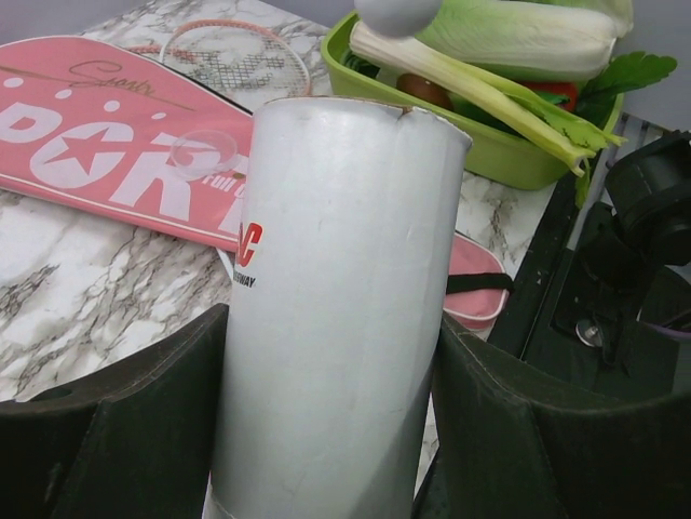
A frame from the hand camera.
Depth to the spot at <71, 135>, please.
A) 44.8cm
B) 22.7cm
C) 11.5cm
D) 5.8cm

A

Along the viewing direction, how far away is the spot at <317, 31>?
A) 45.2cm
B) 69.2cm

B

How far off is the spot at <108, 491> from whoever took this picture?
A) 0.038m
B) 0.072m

B

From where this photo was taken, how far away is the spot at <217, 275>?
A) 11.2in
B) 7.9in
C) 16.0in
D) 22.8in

C

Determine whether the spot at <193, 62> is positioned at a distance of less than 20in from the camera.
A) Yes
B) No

B

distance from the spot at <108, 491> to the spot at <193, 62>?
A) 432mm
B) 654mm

B

